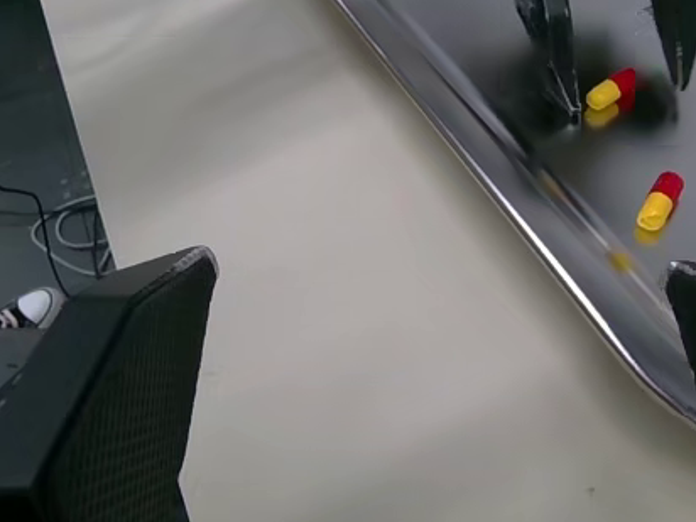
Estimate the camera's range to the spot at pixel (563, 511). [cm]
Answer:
13.8 centimetres
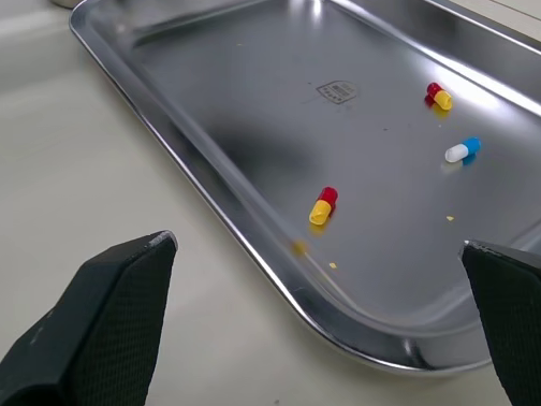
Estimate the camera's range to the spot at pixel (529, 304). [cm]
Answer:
7.3 centimetres
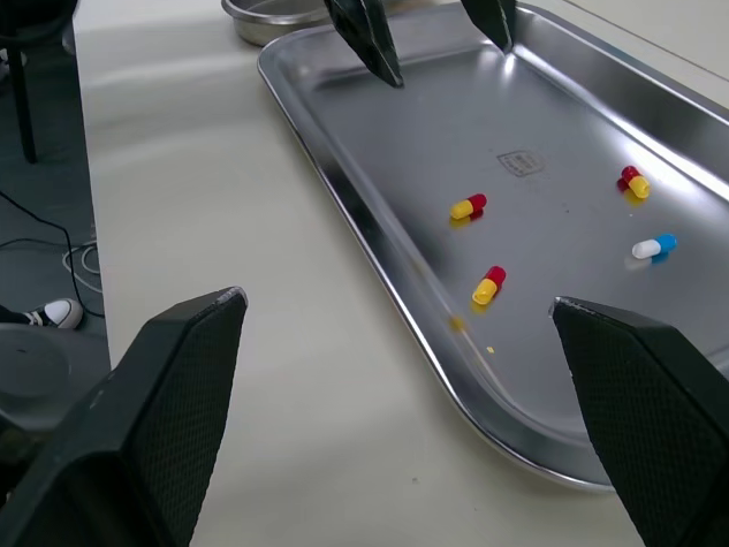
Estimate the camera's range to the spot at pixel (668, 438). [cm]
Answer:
6.5 centimetres
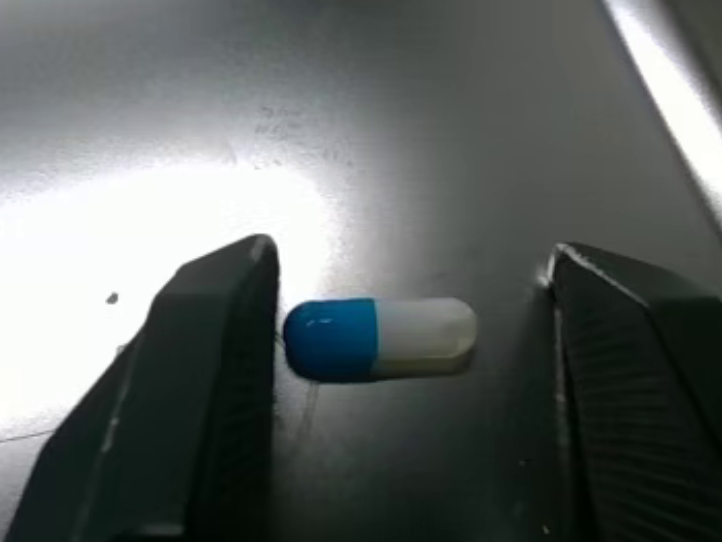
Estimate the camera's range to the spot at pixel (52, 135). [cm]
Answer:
10.9 centimetres
